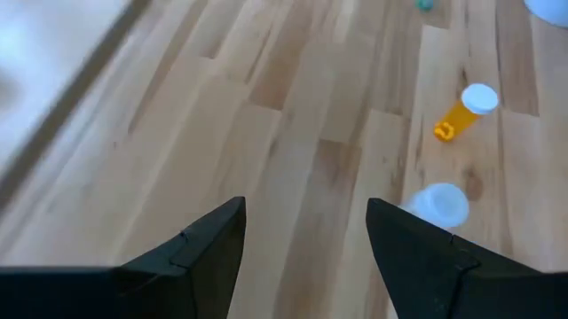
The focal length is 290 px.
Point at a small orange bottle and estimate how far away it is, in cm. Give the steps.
Location: (477, 102)
Endpoints: (439, 139), (490, 87)
Size in pixels = √((490 - 439)² + (139 - 87)²) = 73 px
Real size ≈ 6.4 cm
Distance from the camera = focal length · real size / size in pixels = 290 · 6.4 / 73 = 25.4 cm
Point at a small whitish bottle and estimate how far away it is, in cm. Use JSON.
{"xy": [438, 204], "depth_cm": 20.2}
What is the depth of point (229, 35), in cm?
33.8
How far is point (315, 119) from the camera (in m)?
0.295
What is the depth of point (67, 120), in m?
0.285
